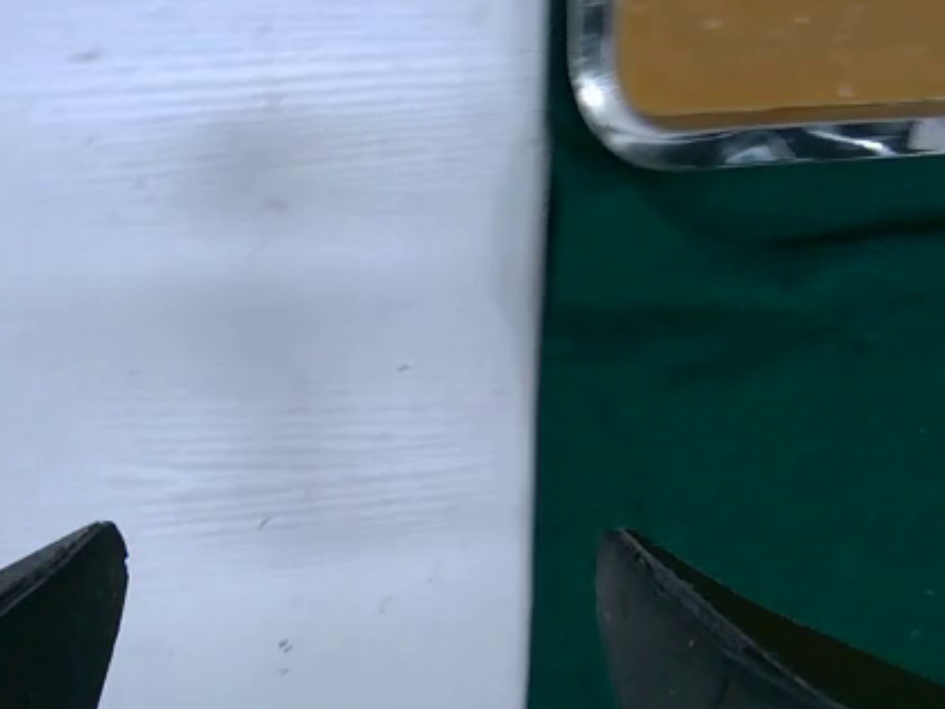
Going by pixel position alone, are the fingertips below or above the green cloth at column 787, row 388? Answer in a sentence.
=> The fingertips appear below the green cloth at column 787, row 388 in the image.
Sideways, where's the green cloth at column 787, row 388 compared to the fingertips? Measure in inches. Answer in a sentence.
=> The horizontal offset in the image from the tool tip to the green cloth at column 787, row 388 is 5.9 inches to the right.
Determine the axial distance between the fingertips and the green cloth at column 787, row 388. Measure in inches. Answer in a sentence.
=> The along-axis distance from the fingertips to the green cloth at column 787, row 388 works out to 5.7 inches.
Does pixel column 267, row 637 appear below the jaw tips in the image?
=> Yes.
